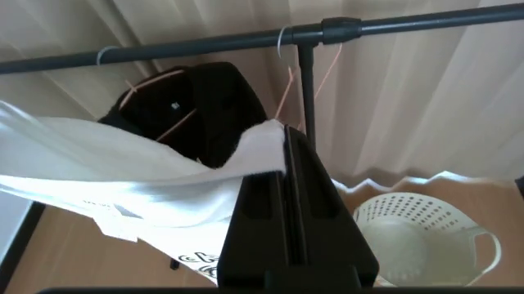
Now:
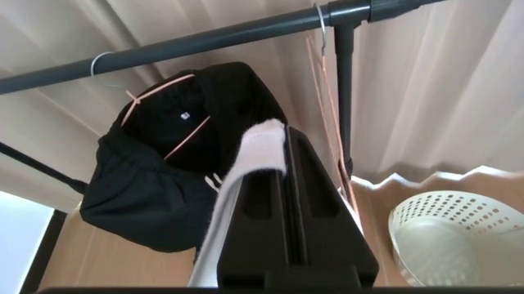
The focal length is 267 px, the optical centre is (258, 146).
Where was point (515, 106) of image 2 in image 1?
[468, 122]
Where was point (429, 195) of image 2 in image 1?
[393, 196]
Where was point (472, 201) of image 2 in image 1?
[430, 203]
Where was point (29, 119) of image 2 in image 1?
[30, 98]
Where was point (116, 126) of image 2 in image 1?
[114, 109]
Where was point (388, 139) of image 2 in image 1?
[360, 143]
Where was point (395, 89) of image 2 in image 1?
[366, 98]
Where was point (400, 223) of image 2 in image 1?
[367, 220]
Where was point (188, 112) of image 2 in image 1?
[178, 102]
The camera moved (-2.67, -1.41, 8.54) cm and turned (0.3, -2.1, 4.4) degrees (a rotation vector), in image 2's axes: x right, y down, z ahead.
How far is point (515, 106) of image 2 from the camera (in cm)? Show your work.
Same point in image 1: (468, 122)
Lens distortion: too large to triangulate
Depth ≈ 78.1 cm
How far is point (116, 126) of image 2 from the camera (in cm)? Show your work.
Same point in image 1: (114, 109)
Lens distortion: small
Corrected for the turn = (114, 109) rotated by (-0.3, 2.1, -4.4) degrees = (124, 122)
Disparity in x = 124 - 116 = 8 px, too small to triangulate
Depth ≈ 42.6 cm
